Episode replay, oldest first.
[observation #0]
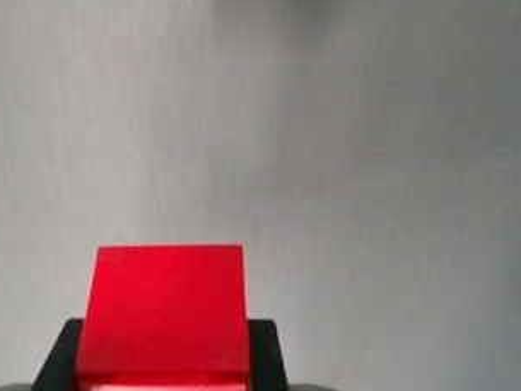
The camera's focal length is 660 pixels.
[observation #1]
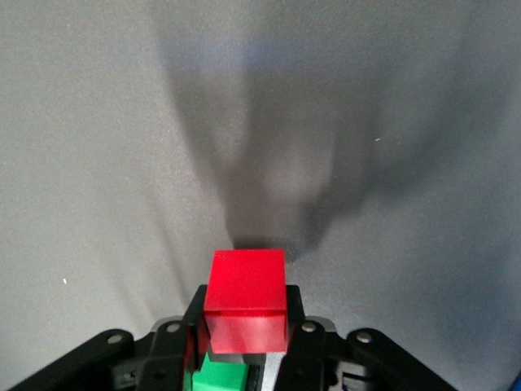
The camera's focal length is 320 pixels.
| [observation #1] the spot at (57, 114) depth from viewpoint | 0.142 meters. |
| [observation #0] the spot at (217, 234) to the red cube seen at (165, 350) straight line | 0.143 meters. |
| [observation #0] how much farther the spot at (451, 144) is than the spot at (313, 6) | 0.037 meters. |
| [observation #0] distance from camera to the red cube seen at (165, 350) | 0.134 meters. |
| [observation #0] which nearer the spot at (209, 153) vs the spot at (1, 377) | The spot at (209, 153). |
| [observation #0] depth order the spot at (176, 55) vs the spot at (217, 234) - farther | The spot at (217, 234). |
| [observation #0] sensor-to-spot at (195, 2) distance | 0.204 meters. |
